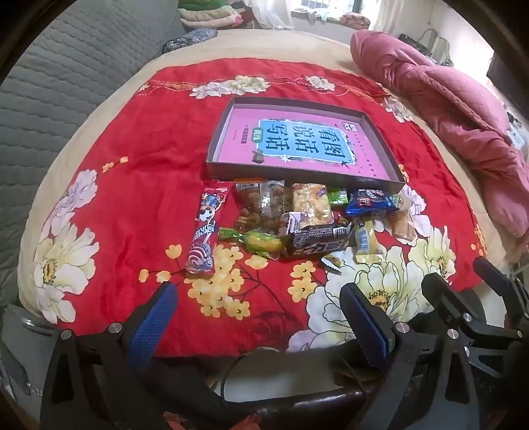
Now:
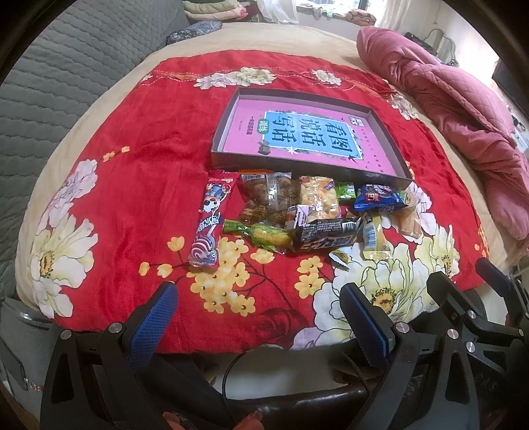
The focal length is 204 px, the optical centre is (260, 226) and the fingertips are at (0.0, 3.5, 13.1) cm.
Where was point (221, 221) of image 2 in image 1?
[216, 229]
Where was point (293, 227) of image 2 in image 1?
[285, 233]
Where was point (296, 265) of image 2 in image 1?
[289, 270]
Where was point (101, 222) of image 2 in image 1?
[102, 231]
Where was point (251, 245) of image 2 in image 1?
[245, 252]
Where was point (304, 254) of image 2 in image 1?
[297, 259]
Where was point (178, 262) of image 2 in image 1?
[176, 268]
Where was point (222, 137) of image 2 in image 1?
[217, 147]
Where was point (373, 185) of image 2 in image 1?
[365, 189]
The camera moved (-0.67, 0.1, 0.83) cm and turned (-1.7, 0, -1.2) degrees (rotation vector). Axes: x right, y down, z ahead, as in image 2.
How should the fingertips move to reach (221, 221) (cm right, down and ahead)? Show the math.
Match in image 1: (216, 229)
Lens distortion: small
Without the rotation = (216, 229) rotated by (1.7, 0, 1.2) degrees = (216, 222)
Parallax in x = 216 - 221 = -5 px, too small to triangulate
Depth ≈ 20.8 cm
Right of the camera = (x - centre x) · depth / focal length = (221 - 260) · 20.8 / 204 = -4.0 cm
Down from the camera = (y - centre y) · depth / focal length = (221 - 226) · 20.8 / 204 = -0.5 cm
Offset = (right, down, depth) - fingertips = (-4.0, -0.5, 20.8) - (0.0, 3.5, 13.1) = (-4.0, -4.0, 7.7) cm
Between the fingers? no
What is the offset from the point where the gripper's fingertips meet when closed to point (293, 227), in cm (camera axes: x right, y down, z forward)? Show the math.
Match in image 1: (285, 233)
Lens distortion: small
Without the rotation = (285, 233) rotated by (1.7, 0, 1.2) degrees = (285, 227)
Parallax in x = 285 - 293 = -8 px, too small to triangulate
Depth ≈ 20.9 cm
Right of the camera = (x - centre x) · depth / focal length = (293 - 260) · 20.9 / 204 = 3.4 cm
Down from the camera = (y - centre y) · depth / focal length = (227 - 226) · 20.9 / 204 = 0.1 cm
Offset = (right, down, depth) - fingertips = (3.4, 0.1, 20.9) - (0.0, 3.5, 13.1) = (3.4, -3.4, 7.8) cm
Between the fingers? no
